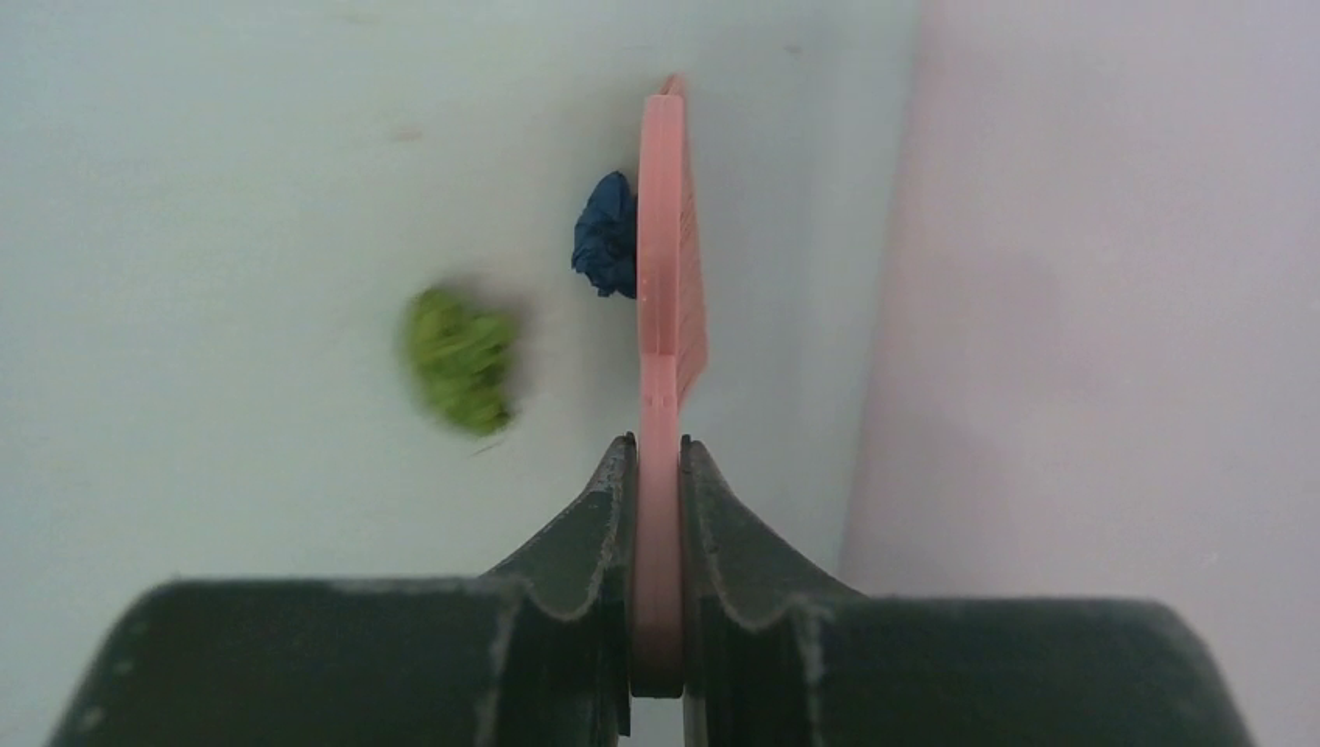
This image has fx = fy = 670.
Q1. Can I get the width of the green scrap at [459, 338]? Tell me briefly.
A1. The green scrap at [459, 338]: about 0.031 m.

Q2. How far off is the green scrap at [459, 338] from whoever took this picture? Answer in a sentence.
A2. The depth is 0.198 m.

Q3. What is the distance between the camera and the blue scrap at [607, 224]? Tell me briefly.
A3. Depth: 0.220 m.

